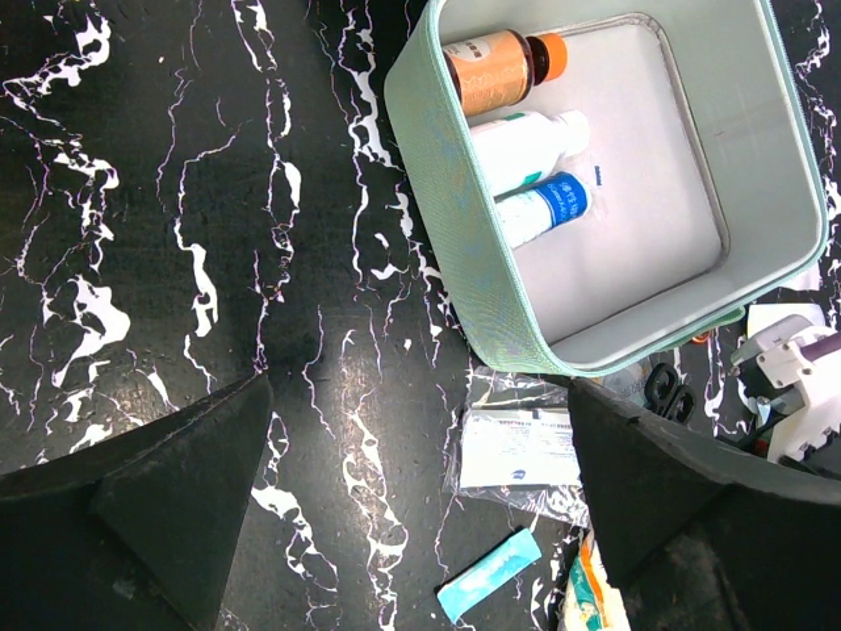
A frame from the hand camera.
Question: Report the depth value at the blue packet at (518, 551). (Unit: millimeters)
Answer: Approximately 347 millimeters

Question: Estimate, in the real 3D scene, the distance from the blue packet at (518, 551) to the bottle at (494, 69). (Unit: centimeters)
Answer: Approximately 31.0 centimeters

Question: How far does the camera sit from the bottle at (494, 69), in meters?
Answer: Approximately 0.300 meters

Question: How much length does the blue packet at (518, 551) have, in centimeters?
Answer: Approximately 7.5 centimeters

